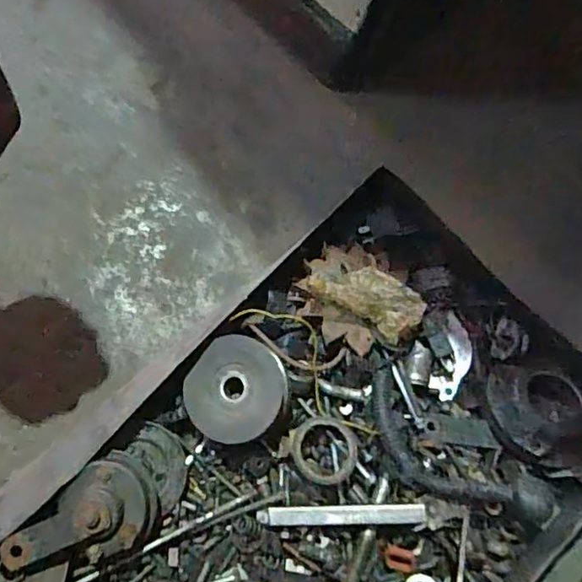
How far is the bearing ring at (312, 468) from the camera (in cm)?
43.7
